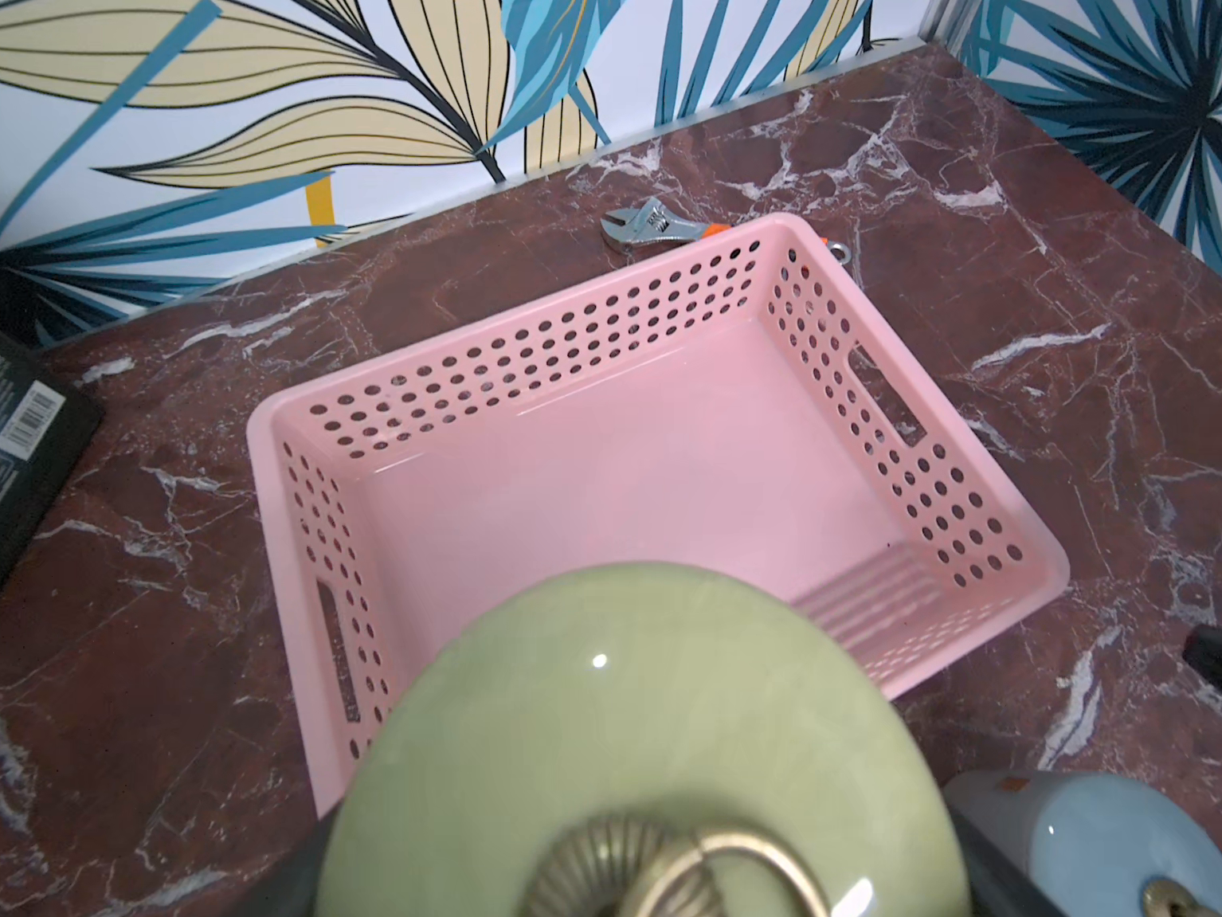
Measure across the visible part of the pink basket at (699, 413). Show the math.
Real span ≈ 35.0 cm
Edges: (272, 569), (968, 429)
Apparent span = √((968 − 272)² + (569 − 429)²) = 710 px
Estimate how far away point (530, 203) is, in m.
0.460
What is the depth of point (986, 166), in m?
0.498
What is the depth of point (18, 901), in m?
0.259
